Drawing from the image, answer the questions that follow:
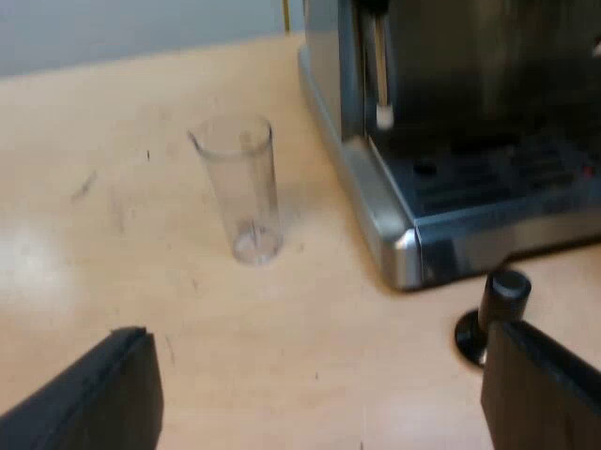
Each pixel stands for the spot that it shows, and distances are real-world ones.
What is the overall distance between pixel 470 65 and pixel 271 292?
0.23 m

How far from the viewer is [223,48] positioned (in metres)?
0.70

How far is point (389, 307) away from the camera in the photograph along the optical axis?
0.41 m

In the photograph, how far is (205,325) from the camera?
0.41 metres

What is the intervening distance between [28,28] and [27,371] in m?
0.85

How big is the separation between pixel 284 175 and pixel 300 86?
12.8 cm

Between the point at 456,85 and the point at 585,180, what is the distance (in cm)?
12.1

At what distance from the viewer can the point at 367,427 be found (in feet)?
1.14

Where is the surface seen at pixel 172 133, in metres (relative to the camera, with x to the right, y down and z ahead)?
(-0.138, -0.108, 0.579)

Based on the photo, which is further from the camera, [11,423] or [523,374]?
[523,374]

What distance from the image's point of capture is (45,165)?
55.6 cm

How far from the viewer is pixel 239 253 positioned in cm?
43.5

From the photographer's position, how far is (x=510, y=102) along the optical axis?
1.561ft

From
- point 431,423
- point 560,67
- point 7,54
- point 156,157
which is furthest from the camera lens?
point 7,54

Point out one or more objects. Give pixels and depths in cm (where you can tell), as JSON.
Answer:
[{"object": "steel espresso machine", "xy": [451, 141], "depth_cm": 44.9}, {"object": "pale wooden worktop", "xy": [84, 234], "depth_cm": 48.4}, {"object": "plain pale wall", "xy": [113, 28], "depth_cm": 105.3}, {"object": "clear measuring glass", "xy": [242, 187]}, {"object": "black-knobbed tamper", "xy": [503, 295], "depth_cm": 32.6}]

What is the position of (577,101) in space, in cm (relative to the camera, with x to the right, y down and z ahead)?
(22.2, -11.4, 47.3)

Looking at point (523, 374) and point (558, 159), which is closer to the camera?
point (523, 374)

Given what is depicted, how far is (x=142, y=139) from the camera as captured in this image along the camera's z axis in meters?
0.57
